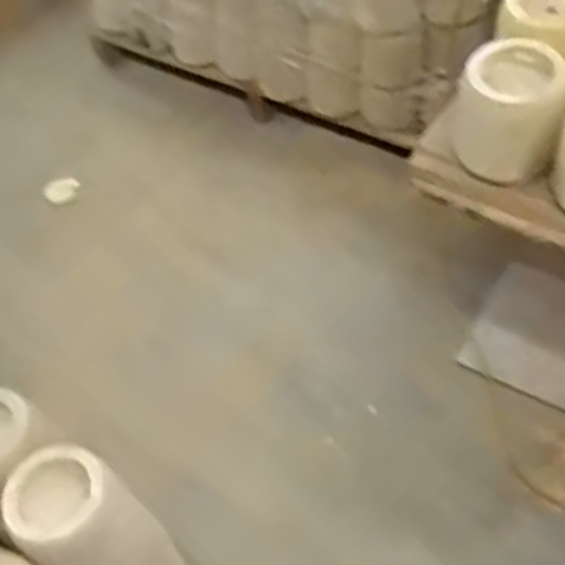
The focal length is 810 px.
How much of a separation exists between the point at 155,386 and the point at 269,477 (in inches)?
12.82

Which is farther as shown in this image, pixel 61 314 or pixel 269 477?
pixel 61 314

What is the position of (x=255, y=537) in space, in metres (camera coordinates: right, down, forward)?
(-0.051, 0.469, 1.474)

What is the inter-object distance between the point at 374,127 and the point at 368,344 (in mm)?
498

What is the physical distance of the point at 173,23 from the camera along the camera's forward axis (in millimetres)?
1935

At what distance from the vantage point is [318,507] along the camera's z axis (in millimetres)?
1488

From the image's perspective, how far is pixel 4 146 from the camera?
215.5 centimetres

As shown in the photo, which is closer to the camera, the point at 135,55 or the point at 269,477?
the point at 269,477

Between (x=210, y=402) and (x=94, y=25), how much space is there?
0.99m

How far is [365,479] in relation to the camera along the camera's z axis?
59.17 inches

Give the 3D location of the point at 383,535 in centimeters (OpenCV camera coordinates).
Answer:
(18.2, 45.8, 143.6)

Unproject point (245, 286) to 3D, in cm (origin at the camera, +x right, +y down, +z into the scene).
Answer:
(-8.0, 0.9, 178.6)

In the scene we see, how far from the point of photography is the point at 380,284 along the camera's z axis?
169.5cm

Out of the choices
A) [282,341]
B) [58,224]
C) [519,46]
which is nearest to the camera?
[519,46]

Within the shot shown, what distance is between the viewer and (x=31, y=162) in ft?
7.01

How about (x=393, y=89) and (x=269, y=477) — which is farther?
(x=393, y=89)

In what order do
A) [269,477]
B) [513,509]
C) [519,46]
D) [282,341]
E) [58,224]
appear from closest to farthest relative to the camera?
1. [519,46]
2. [513,509]
3. [269,477]
4. [282,341]
5. [58,224]

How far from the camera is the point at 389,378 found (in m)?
1.59

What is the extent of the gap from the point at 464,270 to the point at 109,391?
30.70 inches

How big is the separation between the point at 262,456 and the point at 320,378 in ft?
0.65

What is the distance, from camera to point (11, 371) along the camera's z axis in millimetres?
1794

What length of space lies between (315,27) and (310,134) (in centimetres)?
27.8

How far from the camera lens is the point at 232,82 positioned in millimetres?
1948
